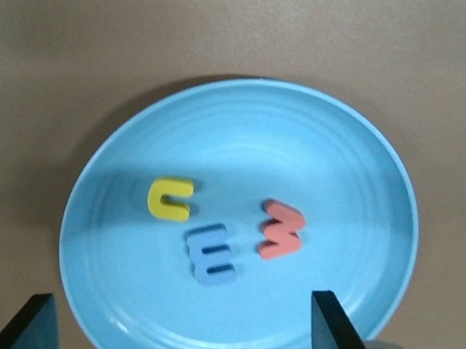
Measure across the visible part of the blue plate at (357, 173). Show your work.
True size ≈ 19.5 cm
Edge pixels: (95, 345), (379, 132)
Size in pixels = √((379 − 95)² + (345 − 132)²) = 355 px
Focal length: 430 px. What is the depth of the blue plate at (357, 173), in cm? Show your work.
Distance = focal length × true size ÷ size in pixels = 430 × 19.5 ÷ 355 = 23.6 cm
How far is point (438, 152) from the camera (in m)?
0.257
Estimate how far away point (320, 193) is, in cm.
25.1
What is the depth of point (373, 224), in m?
0.254
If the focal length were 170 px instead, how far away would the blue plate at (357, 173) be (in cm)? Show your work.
Distance = focal length × true size ÷ size in pixels = 170 × 19.5 ÷ 355 = 9.3 cm
